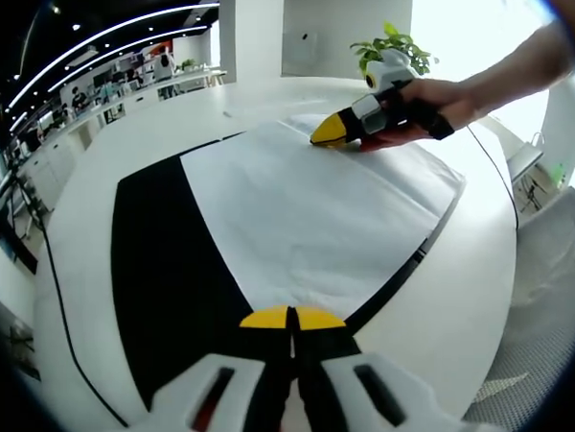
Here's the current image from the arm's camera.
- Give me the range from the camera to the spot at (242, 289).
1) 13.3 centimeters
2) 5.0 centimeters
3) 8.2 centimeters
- 1) 13.3 centimeters
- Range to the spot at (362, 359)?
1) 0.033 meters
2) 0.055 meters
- 2) 0.055 meters
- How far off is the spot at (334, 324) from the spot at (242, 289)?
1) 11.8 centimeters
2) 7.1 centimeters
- 2) 7.1 centimeters
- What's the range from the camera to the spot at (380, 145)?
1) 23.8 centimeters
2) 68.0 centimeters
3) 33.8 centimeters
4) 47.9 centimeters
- 1) 23.8 centimeters
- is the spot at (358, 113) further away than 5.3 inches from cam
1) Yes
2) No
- 1) Yes
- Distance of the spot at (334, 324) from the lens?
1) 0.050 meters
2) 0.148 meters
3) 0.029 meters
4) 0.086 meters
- 4) 0.086 meters
